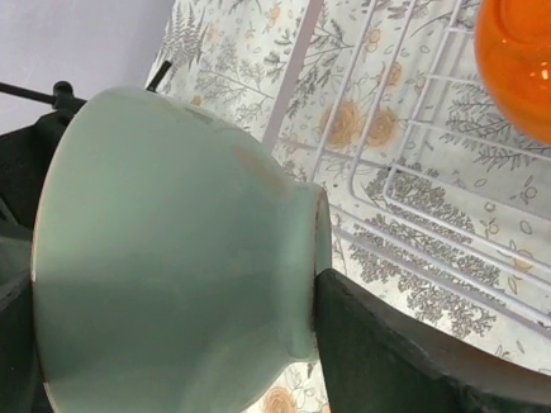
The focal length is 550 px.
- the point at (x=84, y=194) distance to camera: 5.0 inches
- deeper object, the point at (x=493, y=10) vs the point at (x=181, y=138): the point at (x=493, y=10)
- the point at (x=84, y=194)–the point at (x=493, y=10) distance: 8.8 inches
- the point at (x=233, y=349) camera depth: 5.4 inches
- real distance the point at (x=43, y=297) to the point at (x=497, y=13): 9.5 inches
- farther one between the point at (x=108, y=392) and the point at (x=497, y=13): the point at (x=497, y=13)
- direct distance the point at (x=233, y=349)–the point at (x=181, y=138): 2.2 inches
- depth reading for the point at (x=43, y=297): 4.9 inches
